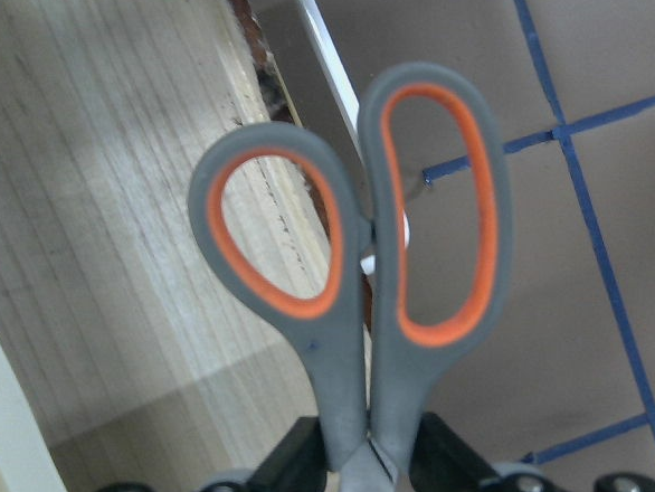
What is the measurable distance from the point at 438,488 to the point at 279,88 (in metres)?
0.170

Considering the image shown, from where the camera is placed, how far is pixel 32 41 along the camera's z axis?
267 mm

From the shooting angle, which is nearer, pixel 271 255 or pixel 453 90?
pixel 453 90

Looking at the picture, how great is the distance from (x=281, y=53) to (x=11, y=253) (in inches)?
9.40

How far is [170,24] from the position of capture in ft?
0.903

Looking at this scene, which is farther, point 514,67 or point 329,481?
point 514,67

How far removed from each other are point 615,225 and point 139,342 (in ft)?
1.212

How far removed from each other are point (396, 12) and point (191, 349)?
0.978 ft

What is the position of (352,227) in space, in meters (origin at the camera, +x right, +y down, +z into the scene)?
(0.006, -0.004, 0.121)

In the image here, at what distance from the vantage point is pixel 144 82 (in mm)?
274

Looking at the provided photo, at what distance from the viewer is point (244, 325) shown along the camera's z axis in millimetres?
278

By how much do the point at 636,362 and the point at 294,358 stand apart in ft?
1.011

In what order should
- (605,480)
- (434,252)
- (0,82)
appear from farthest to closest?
(434,252) > (0,82) > (605,480)

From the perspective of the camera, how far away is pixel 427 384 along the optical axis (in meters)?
0.126

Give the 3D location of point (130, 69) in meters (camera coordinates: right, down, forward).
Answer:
(-0.103, -0.092, 0.273)

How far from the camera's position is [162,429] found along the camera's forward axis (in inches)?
10.69

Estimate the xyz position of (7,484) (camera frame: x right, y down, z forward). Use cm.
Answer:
(-10.7, 8.0, 17.2)

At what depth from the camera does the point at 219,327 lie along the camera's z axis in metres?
0.276

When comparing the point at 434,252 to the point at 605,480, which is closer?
the point at 605,480

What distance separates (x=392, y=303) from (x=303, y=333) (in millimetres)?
23

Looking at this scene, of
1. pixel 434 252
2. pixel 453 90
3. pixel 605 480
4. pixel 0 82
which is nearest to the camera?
pixel 605 480

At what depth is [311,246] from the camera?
0.920 feet

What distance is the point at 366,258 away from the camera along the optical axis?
12.8 centimetres
